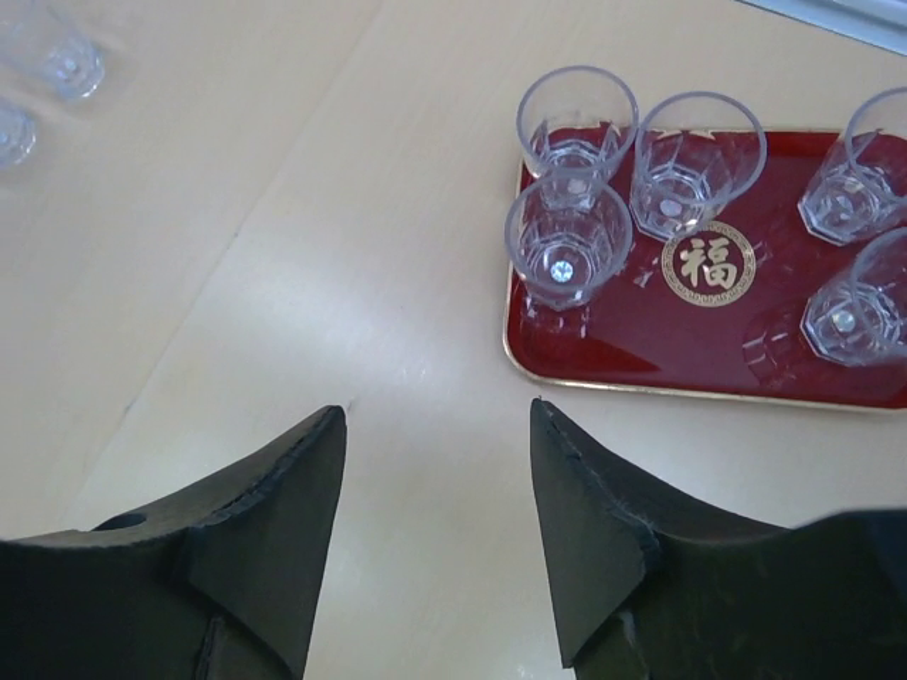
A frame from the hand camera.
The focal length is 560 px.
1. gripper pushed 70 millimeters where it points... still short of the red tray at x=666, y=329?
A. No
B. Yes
B
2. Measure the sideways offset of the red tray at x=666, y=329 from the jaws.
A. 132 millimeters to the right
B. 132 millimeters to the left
A
